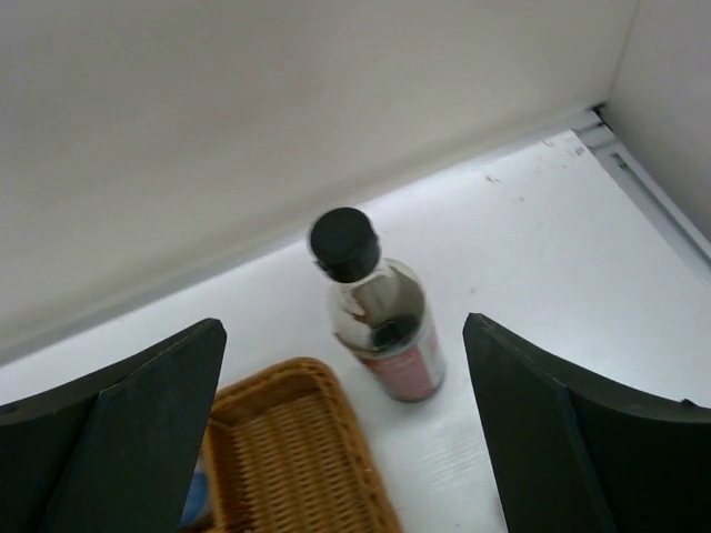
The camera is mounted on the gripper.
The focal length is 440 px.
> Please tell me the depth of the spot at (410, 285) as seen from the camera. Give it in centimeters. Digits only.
26.4
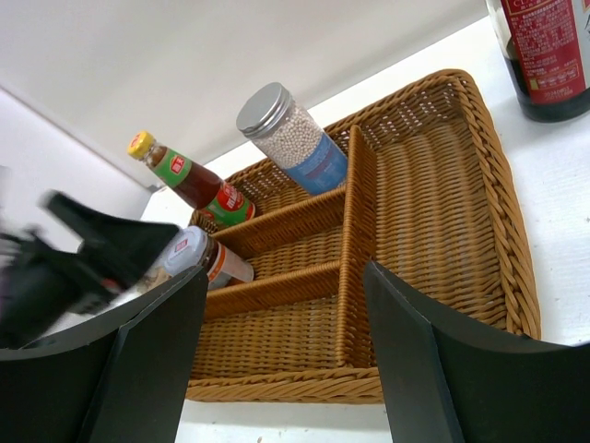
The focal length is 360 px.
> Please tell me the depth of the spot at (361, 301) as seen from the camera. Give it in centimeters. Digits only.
29.9
